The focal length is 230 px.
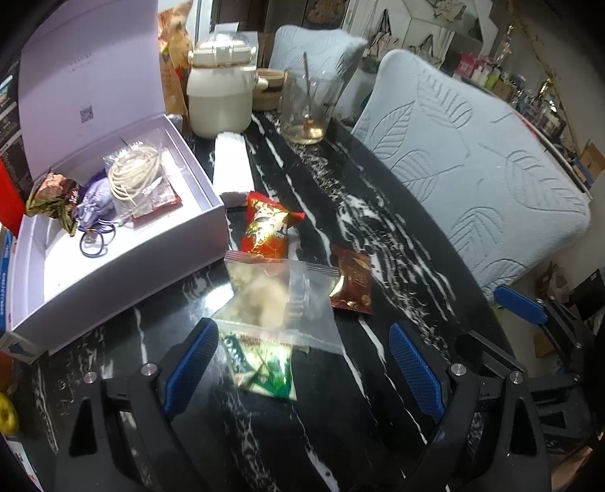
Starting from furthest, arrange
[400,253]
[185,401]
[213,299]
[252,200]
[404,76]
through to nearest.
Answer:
1. [404,76]
2. [400,253]
3. [252,200]
4. [213,299]
5. [185,401]

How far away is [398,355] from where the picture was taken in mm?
98

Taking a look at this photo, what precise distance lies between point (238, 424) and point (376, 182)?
322mm

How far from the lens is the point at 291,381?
0.421 ft

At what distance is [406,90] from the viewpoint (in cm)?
30.6

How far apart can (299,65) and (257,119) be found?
1.214ft

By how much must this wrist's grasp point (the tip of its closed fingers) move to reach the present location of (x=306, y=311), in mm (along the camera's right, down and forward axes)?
(3, 3, 25)

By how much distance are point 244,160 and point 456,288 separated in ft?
0.961

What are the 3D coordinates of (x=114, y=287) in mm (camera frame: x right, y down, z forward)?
(-137, 23, 128)

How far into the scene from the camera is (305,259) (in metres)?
0.212

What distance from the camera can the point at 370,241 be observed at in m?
0.239

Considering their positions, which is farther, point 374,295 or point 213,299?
point 374,295

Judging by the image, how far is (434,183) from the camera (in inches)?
12.86

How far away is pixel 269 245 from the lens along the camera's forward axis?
180 millimetres

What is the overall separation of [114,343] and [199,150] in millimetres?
265

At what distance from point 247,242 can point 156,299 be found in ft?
0.301

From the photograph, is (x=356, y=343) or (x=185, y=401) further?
(x=356, y=343)

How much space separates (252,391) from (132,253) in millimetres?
125

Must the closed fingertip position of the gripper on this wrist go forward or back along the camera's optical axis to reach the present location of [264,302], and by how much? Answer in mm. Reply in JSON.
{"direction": "forward", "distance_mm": 20}

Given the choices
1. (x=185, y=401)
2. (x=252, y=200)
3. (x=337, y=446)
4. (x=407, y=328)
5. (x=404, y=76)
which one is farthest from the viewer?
(x=404, y=76)

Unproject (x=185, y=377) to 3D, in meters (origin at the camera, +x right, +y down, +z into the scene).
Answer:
(-0.044, 0.046, 0.071)

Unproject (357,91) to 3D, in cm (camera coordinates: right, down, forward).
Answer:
(48.7, -142.8, 160.3)

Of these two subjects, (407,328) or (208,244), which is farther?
(208,244)

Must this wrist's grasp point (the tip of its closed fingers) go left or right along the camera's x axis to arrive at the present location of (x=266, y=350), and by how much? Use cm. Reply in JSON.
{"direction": "left", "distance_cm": 2.2}

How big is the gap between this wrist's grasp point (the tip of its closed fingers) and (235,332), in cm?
5.0

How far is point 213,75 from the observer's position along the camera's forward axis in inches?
8.24

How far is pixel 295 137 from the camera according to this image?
12.53 inches
